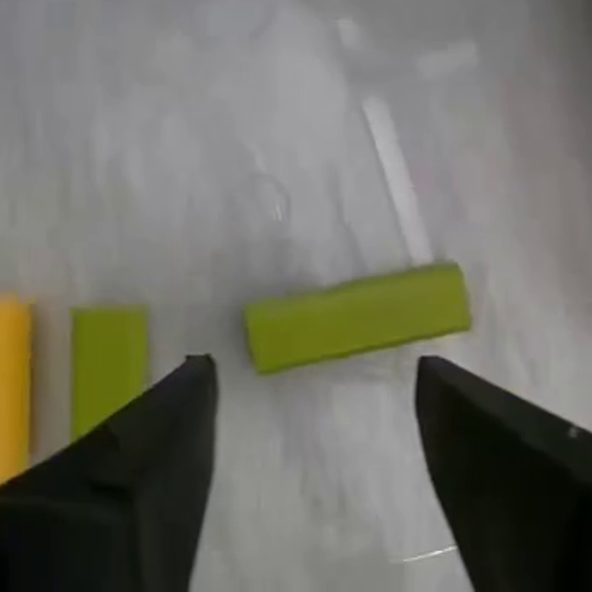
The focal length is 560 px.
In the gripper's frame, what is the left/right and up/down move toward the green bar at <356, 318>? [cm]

right: 2.1 centimeters; down: 2.4 centimeters

